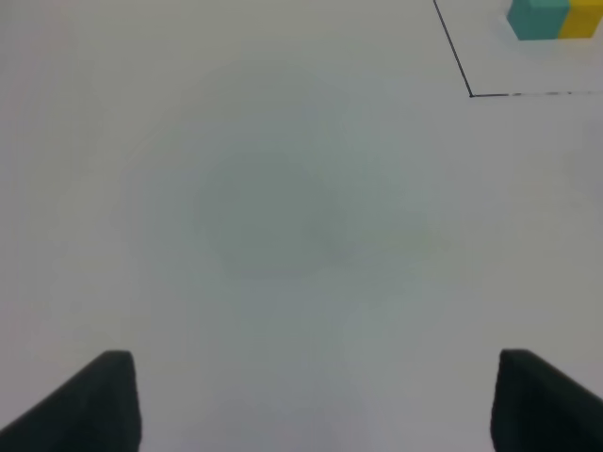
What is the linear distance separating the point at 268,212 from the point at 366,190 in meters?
0.082

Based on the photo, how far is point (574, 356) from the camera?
37.8 cm

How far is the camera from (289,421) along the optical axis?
344 millimetres

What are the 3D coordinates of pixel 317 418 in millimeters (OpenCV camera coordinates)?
(7, 114, 346)

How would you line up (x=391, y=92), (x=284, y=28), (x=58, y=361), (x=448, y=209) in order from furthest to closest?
(x=284, y=28)
(x=391, y=92)
(x=448, y=209)
(x=58, y=361)

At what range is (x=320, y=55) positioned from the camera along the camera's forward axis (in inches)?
21.89

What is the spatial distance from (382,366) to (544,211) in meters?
0.190

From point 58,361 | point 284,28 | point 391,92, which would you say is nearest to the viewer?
point 58,361

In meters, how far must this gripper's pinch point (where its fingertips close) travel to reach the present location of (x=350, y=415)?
0.240

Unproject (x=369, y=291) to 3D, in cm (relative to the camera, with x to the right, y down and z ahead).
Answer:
(4.4, 4.3, 40.1)

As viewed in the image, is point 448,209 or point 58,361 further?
point 448,209

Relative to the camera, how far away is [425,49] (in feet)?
1.862

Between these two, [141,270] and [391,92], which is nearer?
[141,270]

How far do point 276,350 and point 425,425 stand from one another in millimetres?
102

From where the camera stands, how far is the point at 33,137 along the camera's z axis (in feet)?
1.559

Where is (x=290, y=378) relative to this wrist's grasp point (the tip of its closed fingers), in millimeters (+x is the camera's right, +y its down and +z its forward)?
(-13, 63, 237)

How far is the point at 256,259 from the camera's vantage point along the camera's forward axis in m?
0.413

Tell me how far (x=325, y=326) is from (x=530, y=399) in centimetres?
28.1

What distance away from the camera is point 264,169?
1.529 ft

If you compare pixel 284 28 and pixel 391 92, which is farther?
pixel 284 28

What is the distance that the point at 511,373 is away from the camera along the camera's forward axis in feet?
0.373

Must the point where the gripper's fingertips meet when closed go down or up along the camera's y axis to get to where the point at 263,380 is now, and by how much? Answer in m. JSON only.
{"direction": "down", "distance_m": 0.065}

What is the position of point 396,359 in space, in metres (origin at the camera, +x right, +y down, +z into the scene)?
(0.058, 0.084, 0.371)

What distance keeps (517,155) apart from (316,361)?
25.5cm

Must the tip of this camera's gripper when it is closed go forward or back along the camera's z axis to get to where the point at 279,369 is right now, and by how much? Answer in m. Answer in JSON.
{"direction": "forward", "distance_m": 0.240}

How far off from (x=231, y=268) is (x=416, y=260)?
0.443 ft

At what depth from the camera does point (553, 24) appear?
1.864 ft
